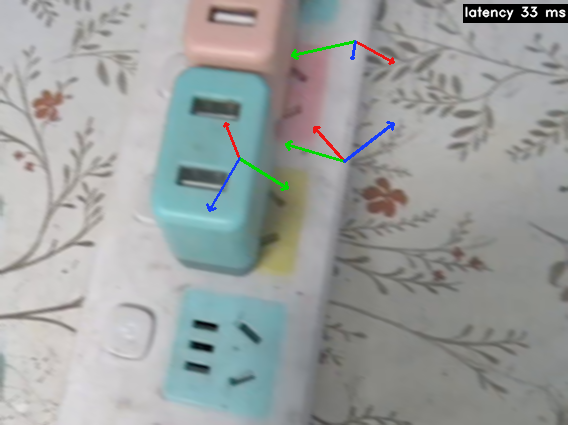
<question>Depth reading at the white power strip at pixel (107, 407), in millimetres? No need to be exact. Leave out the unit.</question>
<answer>185</answer>
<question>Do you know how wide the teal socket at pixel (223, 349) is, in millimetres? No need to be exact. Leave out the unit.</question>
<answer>34</answer>
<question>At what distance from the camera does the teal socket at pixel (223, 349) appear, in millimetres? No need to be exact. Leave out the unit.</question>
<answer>184</answer>
